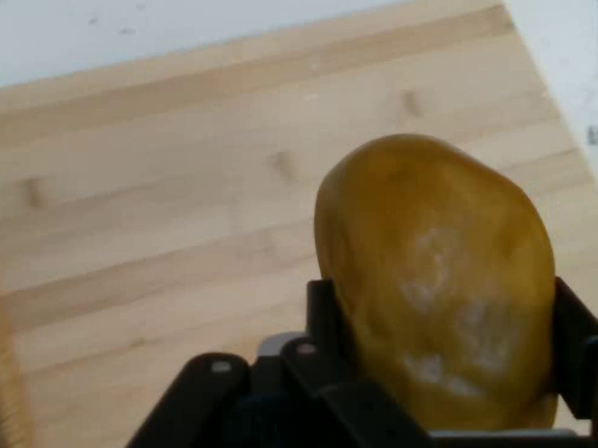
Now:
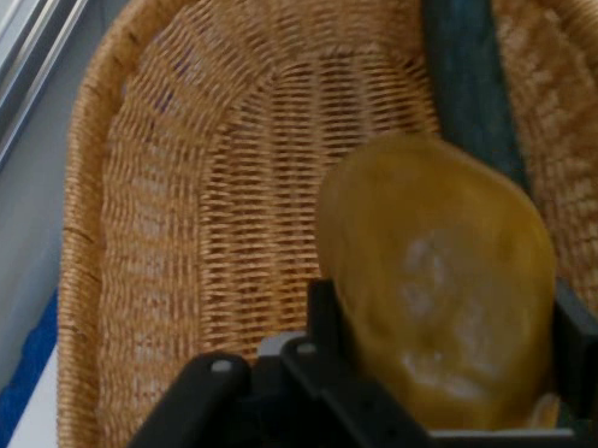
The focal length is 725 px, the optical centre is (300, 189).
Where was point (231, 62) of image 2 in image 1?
out of view
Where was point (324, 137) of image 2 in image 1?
out of view
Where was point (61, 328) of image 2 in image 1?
out of view
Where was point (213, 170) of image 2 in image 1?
out of view
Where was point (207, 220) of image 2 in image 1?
out of view
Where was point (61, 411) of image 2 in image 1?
out of view
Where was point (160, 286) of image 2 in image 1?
out of view
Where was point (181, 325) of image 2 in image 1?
out of view
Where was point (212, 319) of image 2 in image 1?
out of view
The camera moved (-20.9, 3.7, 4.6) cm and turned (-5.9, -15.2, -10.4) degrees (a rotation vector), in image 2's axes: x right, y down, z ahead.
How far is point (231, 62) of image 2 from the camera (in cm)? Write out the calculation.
In image 1: out of view, so can't triangulate
Depth by eye ≈ 40.3 cm
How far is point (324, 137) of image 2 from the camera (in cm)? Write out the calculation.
In image 1: out of view, so can't triangulate
Depth by eye ≈ 39.8 cm
